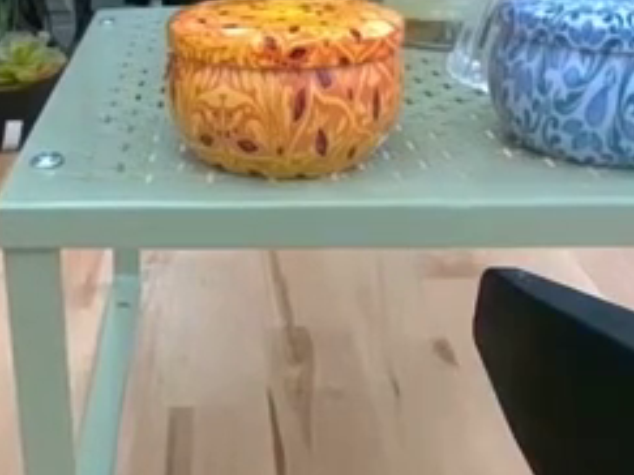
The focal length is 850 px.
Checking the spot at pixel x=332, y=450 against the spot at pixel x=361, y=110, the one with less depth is the spot at pixel x=361, y=110.
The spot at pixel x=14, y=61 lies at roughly 597 millimeters from the camera.
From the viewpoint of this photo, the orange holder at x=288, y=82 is 197 millimeters away.
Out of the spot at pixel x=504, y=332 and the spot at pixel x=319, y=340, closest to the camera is the spot at pixel x=504, y=332.
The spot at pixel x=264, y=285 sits 463 millimeters from the camera.
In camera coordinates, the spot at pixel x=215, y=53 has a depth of 201 millimeters.
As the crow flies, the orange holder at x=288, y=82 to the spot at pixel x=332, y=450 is 199 millimeters.
